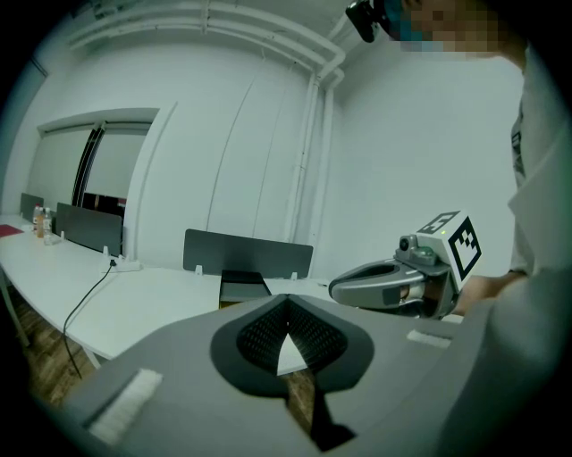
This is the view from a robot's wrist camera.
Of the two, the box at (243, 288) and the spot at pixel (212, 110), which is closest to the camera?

box at (243, 288)

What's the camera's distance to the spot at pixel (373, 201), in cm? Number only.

84

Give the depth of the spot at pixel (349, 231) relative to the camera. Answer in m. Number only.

0.97

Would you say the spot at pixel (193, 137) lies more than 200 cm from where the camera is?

No.

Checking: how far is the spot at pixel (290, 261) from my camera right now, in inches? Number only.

35

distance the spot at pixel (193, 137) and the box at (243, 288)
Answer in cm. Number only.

97

